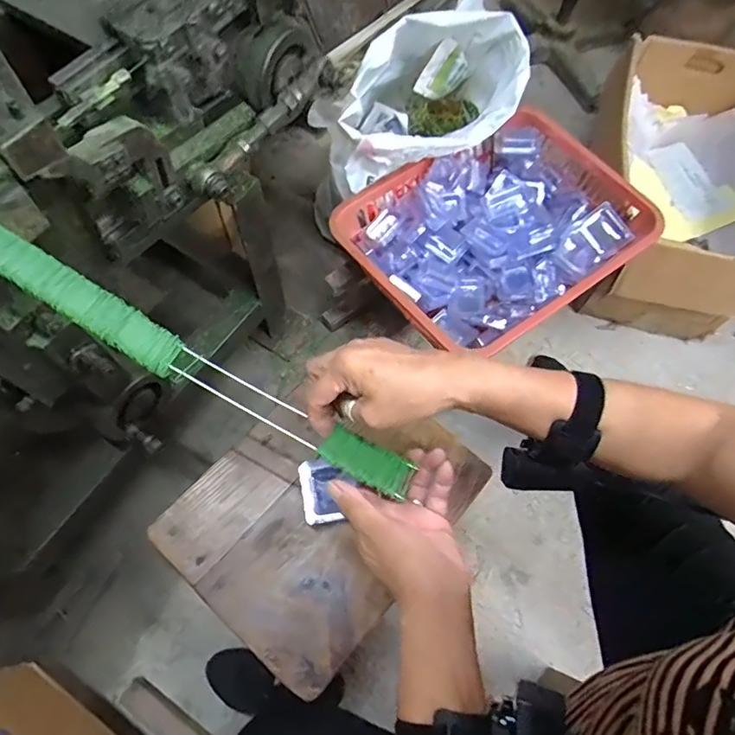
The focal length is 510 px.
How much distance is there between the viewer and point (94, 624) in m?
0.894

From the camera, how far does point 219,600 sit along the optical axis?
1.739ft

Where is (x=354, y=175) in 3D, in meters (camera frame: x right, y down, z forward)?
(-0.022, -0.339, 0.900)

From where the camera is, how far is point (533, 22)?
5.989ft

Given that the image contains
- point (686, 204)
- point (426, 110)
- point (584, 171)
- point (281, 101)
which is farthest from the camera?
point (686, 204)

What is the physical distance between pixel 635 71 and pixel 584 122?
374 millimetres

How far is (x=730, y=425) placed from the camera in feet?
1.171

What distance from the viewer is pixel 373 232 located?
3.093 feet

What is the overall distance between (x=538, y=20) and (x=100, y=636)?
7.330 ft

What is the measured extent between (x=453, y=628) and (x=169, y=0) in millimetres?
622

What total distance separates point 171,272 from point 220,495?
0.782 m

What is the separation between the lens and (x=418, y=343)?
1172 millimetres

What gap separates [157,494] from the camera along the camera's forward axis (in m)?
1.002

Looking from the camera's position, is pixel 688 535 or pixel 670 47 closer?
pixel 688 535

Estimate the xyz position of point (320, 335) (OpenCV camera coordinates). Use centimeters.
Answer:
(-11.0, -7.6, 118.7)

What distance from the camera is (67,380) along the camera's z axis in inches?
25.08

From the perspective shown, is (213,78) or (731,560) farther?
(213,78)

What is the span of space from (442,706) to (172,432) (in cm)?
87.1

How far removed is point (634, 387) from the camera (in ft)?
1.271

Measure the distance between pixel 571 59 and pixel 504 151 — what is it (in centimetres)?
119.0

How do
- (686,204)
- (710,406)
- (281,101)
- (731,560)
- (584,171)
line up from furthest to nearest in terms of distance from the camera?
(686,204), (584,171), (281,101), (731,560), (710,406)

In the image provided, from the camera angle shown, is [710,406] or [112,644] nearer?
[710,406]

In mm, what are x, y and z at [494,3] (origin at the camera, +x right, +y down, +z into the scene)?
(505, -1449, 2027)
